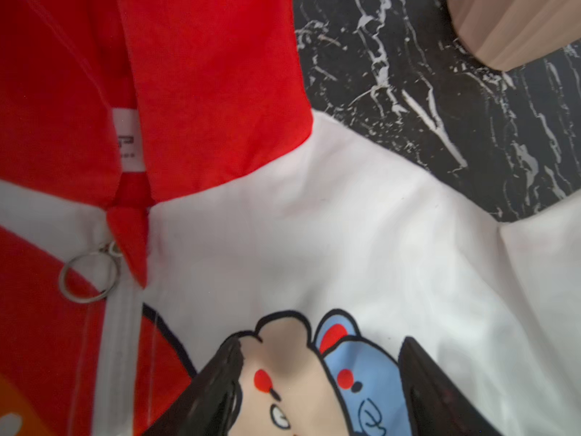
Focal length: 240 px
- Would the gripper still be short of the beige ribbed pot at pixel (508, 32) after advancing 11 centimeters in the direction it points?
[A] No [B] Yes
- [B]
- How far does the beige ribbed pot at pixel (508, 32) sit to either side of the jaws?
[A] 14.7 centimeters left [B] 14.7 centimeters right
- [B]
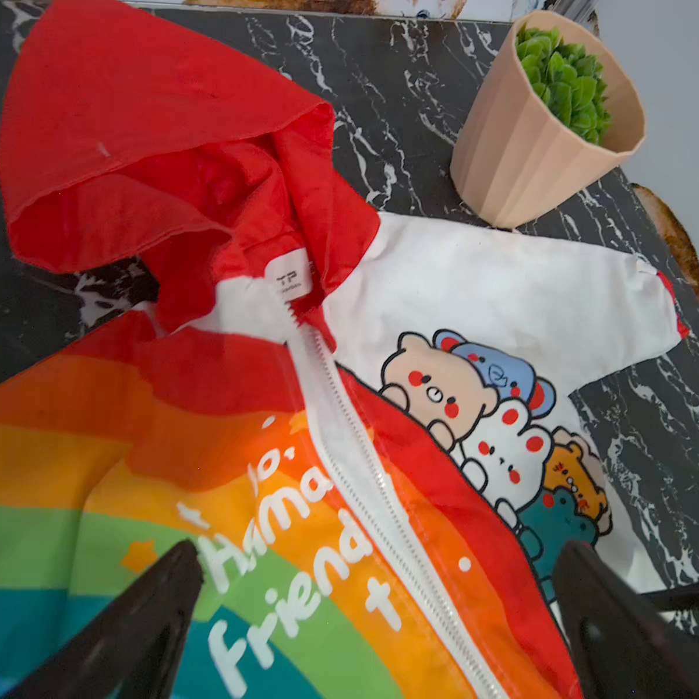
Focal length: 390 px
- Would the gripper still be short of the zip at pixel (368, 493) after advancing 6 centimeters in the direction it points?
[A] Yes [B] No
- [A]
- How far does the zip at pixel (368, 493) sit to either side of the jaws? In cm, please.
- 1.0 centimeters left
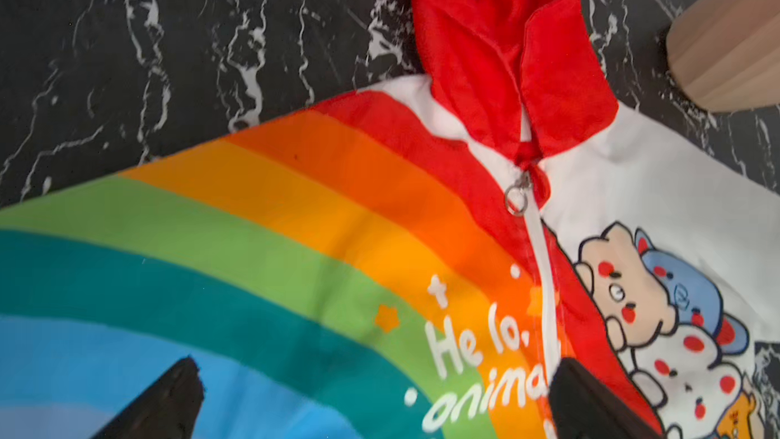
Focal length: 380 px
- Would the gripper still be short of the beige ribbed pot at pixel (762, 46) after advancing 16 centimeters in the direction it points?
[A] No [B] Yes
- [B]
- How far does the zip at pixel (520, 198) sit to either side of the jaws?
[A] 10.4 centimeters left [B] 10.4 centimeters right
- [B]
